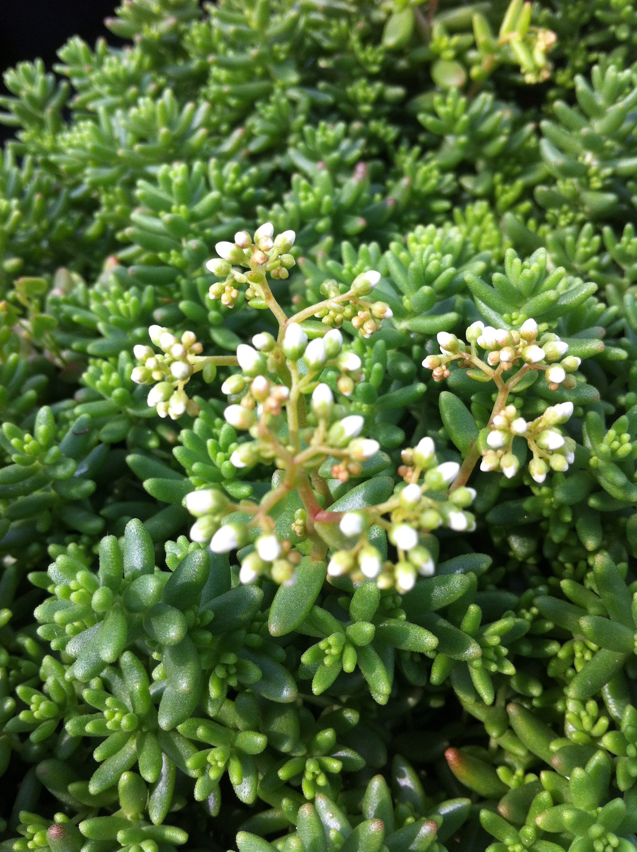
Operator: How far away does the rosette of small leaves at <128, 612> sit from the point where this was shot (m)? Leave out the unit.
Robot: 0.139
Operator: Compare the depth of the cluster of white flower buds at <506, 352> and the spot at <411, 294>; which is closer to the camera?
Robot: cluster of white flower buds at <506, 352>
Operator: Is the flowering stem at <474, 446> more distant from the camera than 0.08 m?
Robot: yes
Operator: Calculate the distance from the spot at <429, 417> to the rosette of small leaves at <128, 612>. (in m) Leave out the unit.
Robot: 0.063
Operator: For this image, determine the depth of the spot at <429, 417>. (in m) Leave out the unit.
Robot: 0.171
